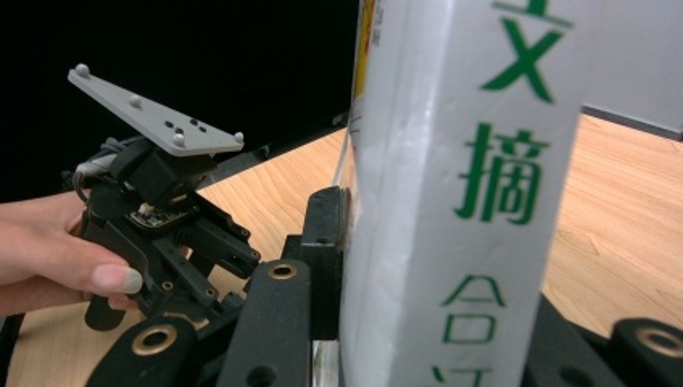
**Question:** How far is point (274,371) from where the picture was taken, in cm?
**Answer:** Looks like 5.0 cm.

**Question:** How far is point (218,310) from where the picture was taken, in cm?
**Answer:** Looks like 19.1 cm.

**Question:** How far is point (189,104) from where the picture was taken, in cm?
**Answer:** Looks like 125.1 cm.

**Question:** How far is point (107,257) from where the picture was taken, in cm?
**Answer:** Looks like 18.5 cm.

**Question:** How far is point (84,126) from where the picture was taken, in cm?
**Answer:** Looks like 109.8 cm.

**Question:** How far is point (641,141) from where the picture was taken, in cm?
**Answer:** Looks like 35.2 cm.

